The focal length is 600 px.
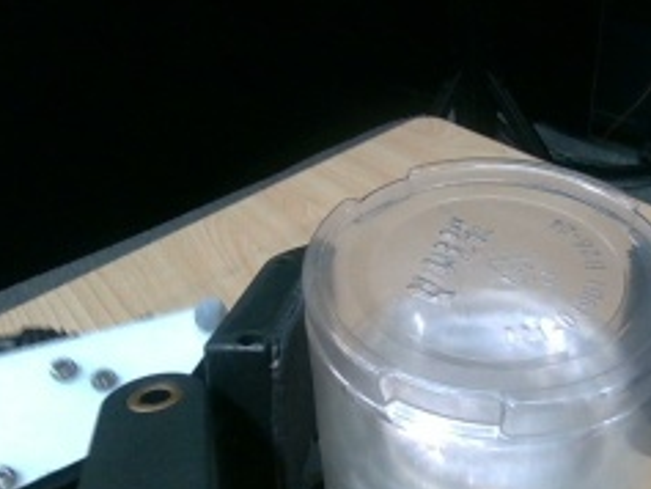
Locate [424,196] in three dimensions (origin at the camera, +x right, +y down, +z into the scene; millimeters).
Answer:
(17, -8, 100)

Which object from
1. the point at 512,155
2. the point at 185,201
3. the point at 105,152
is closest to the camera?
the point at 512,155

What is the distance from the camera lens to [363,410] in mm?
73

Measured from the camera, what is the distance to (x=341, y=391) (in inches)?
2.98

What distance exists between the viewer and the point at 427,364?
0.231 ft

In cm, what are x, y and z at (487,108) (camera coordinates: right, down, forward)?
(42.1, -35.3, 151.4)

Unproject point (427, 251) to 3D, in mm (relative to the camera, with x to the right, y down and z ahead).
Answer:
(15, 1, 87)

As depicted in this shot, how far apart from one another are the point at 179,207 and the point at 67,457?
44.08 inches

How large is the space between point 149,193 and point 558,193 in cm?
112.3

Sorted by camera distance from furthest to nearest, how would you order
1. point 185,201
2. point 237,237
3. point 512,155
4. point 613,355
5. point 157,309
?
1. point 185,201
2. point 512,155
3. point 237,237
4. point 157,309
5. point 613,355

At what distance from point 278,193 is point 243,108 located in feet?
2.258

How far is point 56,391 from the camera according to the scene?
4.86 inches

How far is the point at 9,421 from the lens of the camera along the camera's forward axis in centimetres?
11.7

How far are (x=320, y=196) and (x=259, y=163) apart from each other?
0.754m

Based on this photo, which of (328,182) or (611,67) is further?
(611,67)

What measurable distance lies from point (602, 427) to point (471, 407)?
17 millimetres

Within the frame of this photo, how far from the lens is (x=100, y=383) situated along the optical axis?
125 mm

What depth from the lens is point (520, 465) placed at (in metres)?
0.067

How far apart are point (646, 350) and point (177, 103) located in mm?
1112

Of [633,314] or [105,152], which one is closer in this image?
[633,314]

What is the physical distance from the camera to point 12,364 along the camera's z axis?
12.5 cm

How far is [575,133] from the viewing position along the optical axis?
153.0 cm

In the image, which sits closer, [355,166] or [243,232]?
[243,232]
